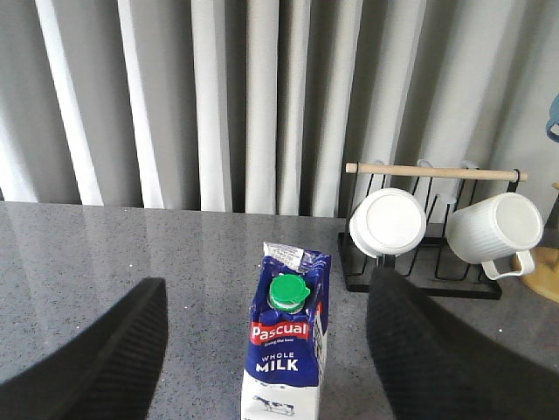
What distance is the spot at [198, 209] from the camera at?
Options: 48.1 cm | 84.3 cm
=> 84.3 cm
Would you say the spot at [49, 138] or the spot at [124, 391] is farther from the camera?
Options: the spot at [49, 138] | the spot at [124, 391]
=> the spot at [49, 138]
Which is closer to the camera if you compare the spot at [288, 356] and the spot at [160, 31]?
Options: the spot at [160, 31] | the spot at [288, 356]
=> the spot at [288, 356]
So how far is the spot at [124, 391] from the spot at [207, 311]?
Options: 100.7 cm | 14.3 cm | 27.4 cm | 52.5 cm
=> 52.5 cm
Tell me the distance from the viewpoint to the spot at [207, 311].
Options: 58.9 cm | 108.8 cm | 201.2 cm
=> 58.9 cm
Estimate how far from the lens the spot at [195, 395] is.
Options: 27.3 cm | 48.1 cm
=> 48.1 cm
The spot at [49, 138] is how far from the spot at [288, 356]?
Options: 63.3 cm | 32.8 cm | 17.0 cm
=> 63.3 cm
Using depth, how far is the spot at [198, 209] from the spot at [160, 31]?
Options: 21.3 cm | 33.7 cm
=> 33.7 cm
